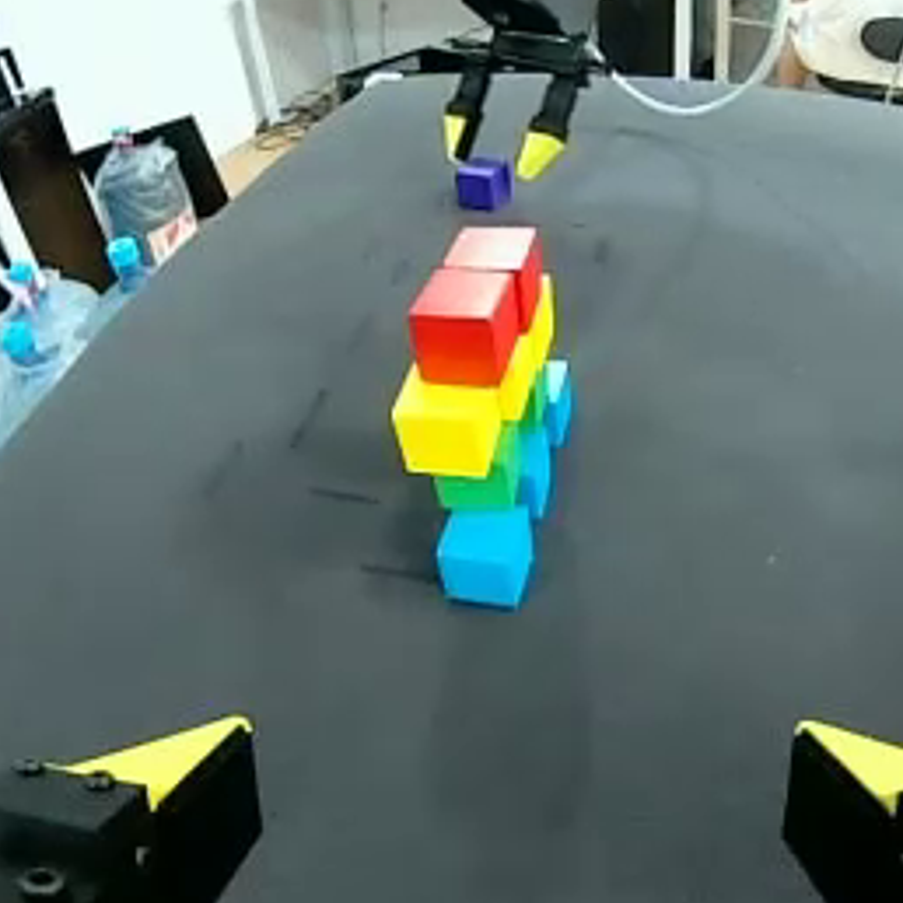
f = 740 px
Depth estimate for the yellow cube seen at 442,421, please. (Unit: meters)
It's 0.251m away.
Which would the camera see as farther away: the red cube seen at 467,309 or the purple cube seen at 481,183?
Probably the purple cube.
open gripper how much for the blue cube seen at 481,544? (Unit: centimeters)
About 3.5cm across.
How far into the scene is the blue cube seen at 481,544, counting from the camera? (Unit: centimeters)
I'd say 28.4cm.
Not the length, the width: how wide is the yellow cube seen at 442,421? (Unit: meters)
Best guess: 0.036m.
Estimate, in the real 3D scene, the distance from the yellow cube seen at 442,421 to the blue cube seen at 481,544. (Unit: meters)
0.057m or so.
